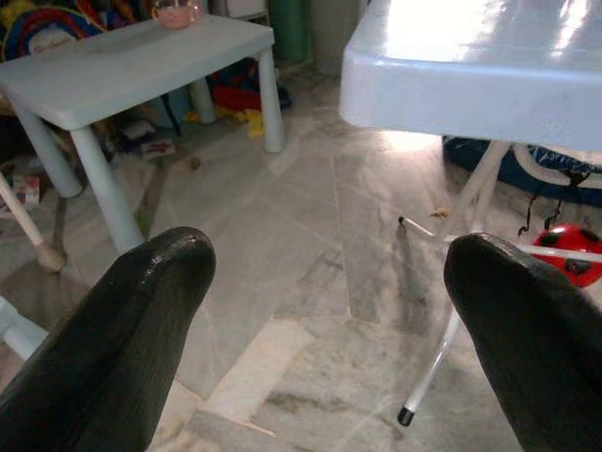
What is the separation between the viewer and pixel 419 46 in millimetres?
229

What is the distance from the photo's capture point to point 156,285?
0.070 metres

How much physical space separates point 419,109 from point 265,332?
0.783 meters

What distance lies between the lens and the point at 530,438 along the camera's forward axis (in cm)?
7.0

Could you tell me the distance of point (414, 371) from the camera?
0.832 metres

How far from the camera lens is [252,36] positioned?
46.63 inches

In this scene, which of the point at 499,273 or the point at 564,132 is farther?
the point at 564,132

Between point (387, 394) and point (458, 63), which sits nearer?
point (458, 63)

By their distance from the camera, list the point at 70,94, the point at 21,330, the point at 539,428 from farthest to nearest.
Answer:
the point at 70,94 → the point at 21,330 → the point at 539,428

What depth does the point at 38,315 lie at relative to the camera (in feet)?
3.185

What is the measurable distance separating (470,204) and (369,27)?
0.622 m

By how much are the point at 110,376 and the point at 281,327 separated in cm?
89.7

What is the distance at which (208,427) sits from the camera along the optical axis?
2.551 feet

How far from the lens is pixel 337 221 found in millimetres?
1176

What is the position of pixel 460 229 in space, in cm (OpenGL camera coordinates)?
(42.0, -1.1, -102.8)

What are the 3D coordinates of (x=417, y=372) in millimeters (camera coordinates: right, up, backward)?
(245, -322, -829)

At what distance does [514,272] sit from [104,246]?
125.6cm
